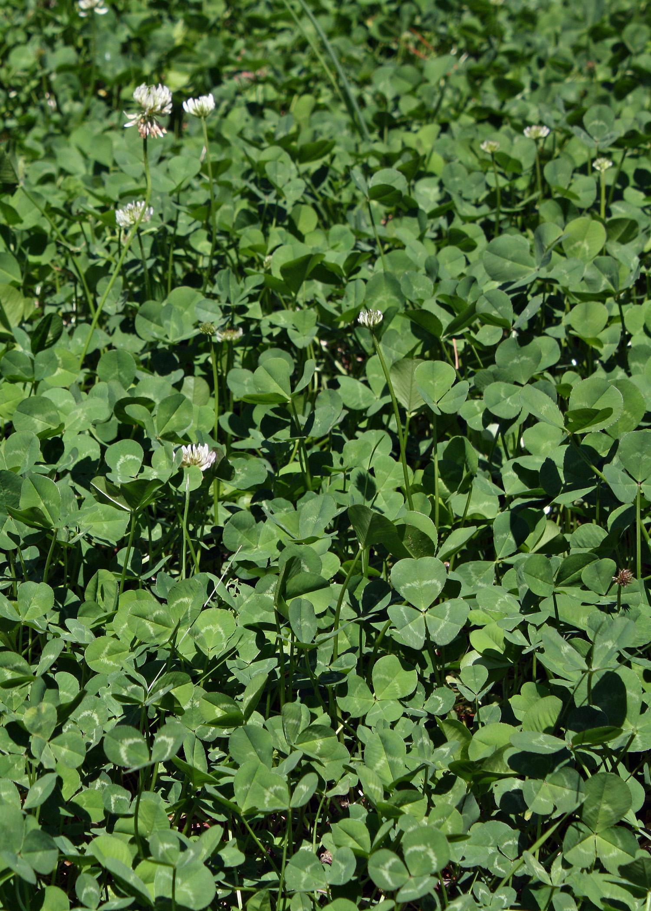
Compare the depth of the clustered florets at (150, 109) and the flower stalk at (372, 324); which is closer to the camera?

the flower stalk

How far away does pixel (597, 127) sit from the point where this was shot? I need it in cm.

63.4 cm

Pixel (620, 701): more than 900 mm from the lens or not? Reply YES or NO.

NO

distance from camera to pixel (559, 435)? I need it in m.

0.480 m

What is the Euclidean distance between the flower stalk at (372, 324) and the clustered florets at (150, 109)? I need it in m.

0.148 m

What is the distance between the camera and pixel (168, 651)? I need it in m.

0.440 m

